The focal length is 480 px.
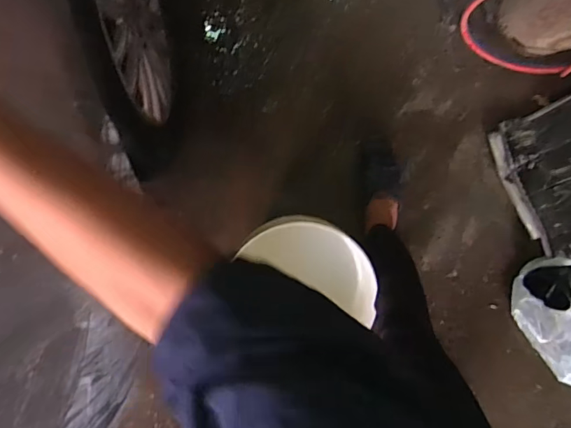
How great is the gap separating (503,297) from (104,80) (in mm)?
1074

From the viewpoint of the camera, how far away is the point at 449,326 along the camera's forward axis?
4.256 feet

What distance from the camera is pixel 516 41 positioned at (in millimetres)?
1093

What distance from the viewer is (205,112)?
1.180 m

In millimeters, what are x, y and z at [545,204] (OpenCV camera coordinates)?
(686, -25, 1207)

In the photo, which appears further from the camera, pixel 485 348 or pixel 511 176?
pixel 485 348

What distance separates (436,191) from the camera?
4.007 ft

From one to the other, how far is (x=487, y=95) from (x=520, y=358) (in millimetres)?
732

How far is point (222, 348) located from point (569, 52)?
109.5 centimetres

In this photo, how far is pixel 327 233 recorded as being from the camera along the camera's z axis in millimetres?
1030

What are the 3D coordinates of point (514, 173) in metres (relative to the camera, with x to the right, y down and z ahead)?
(0.598, -0.105, 1.196)

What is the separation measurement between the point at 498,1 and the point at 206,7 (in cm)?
68.0

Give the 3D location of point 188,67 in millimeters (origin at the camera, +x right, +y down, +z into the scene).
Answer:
(-229, -353, 1153)

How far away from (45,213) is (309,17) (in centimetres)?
98.6

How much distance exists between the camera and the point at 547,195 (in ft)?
3.933

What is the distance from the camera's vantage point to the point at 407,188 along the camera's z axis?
1214 mm

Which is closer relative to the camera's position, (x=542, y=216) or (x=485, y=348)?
(x=542, y=216)

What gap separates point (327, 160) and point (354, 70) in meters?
0.231

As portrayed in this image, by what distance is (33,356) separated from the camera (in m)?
0.460

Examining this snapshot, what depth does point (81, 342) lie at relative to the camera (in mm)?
543
